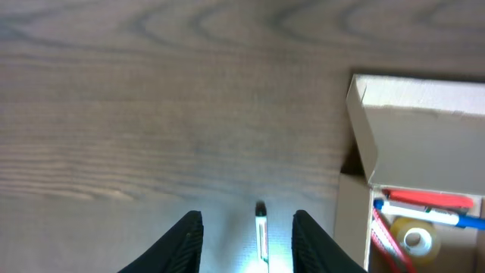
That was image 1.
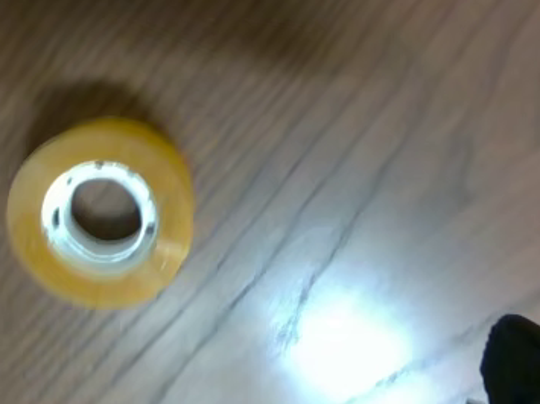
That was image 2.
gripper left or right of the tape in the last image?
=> right
